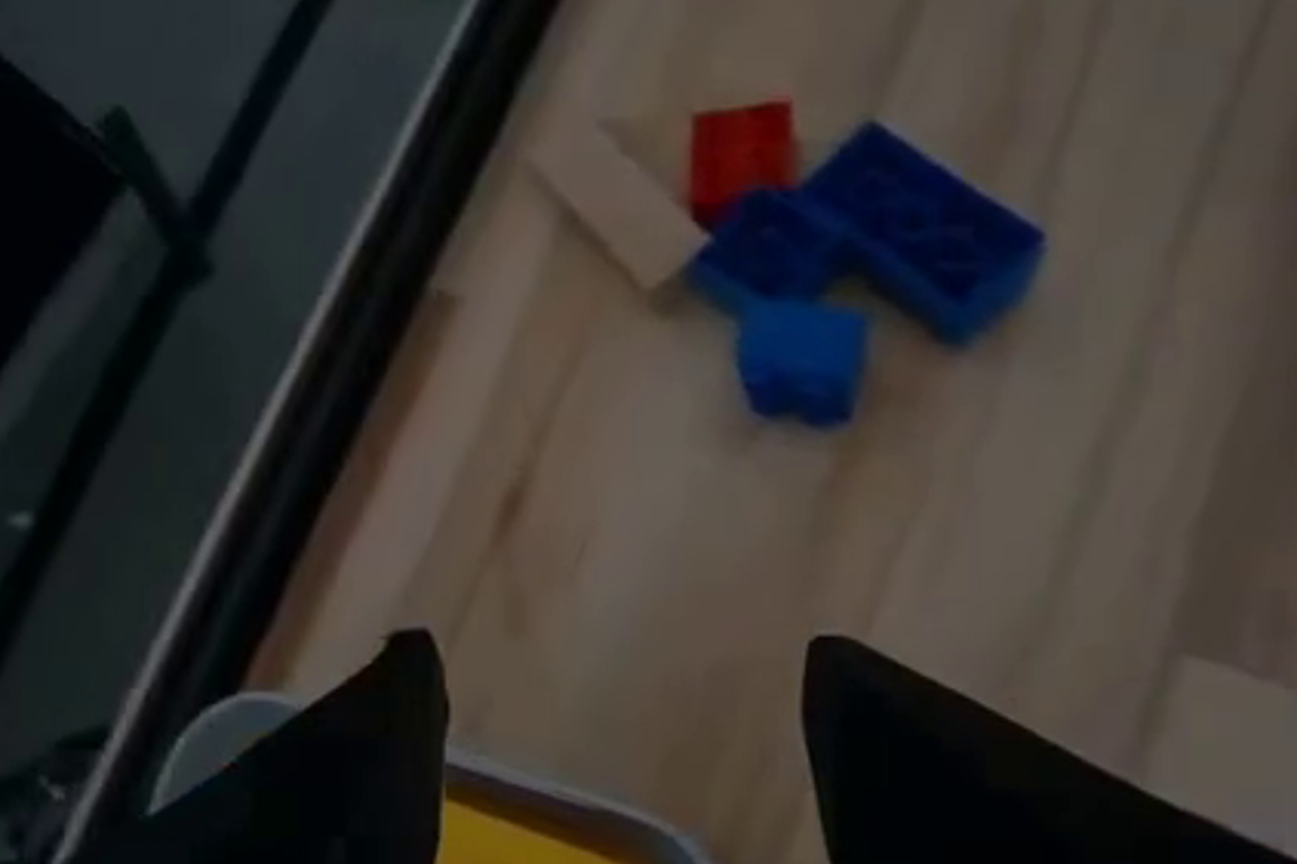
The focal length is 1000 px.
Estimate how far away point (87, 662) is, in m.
1.420
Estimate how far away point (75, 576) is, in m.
1.472
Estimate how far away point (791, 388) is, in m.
0.274
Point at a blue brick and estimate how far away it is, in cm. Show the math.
Location: (945, 247)
Edges: (830, 157), (1013, 302)
Size in pixels = sqrt((1013 - 830)^2 + (302 - 157)^2) = 233 px
Physical size ≈ 6.8 cm
Distance from the camera = focal length * physical size / size in pixels = 1000 * 6.8 / 233 = 29.2 cm
